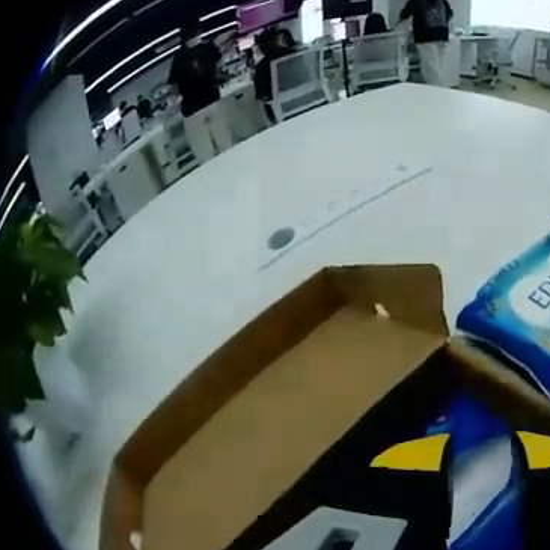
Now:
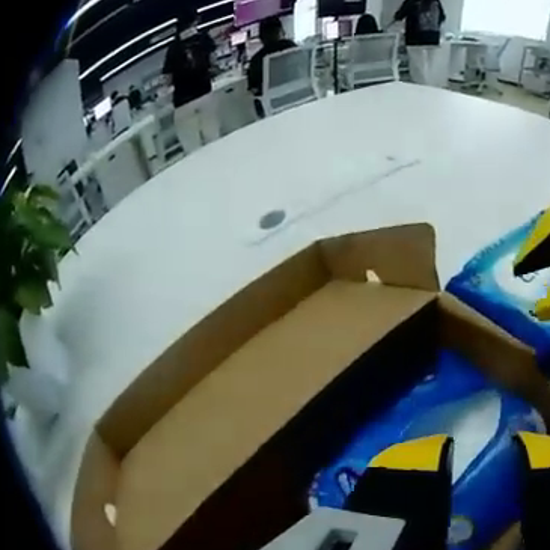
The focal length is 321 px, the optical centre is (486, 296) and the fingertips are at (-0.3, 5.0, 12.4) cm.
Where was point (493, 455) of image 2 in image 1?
[503, 505]
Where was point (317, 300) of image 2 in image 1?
[329, 328]
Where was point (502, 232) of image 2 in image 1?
[517, 252]
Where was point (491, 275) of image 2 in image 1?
[508, 300]
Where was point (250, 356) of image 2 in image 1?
[267, 386]
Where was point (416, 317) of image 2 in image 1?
[426, 365]
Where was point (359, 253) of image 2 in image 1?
[366, 286]
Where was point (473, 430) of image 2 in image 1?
[485, 480]
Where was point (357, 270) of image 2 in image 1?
[367, 301]
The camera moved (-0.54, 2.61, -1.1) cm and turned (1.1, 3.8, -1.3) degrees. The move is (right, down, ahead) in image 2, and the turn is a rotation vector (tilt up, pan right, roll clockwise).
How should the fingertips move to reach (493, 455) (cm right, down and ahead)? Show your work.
In image 1: (503, 505)
Lens distortion: too large to triangulate
Depth by eye ~ 13.8 cm
Right of the camera ~ 0.3 cm
Down from the camera ~ 7.5 cm
Offset = (right, down, depth) - fingertips = (0.3, 7.5, 13.8) - (-0.3, 5.0, 12.4) = (0.6, 2.5, 1.4) cm
Between the fingers? no
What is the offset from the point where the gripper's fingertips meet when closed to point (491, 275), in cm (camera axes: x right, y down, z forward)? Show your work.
In image 1: (508, 300)
Lens distortion: small
Without the rotation = (508, 300) rotated by (-1.1, -3.8, 1.3) degrees = (487, 306)
Parallax in y = 306 - 275 = 31 px
Pixels from centre = 306 - 296 = 10 px
Depth = (focal length * move down - pixels from centre * move ahead) / parallax = (321 * 2.61 - 10 * (-1.1)) / 31 = (837.81 - (-11)) / 31 = 848.81 / 31 = 27.4 cm
Right of the camera = (x - centre x) * depth / focal length = (491 - 486) * 27.4 / 321 = 0.4 cm
Down from the camera = (y - centre y) * depth / focal length = (275 - 296) * 27.4 / 321 = -1.8 cm
Offset = (right, down, depth) - fingertips = (0.4, -1.8, 27.4) - (-0.3, 5.0, 12.4) = (0.7, -6.8, 15.0) cm
Between the fingers? no
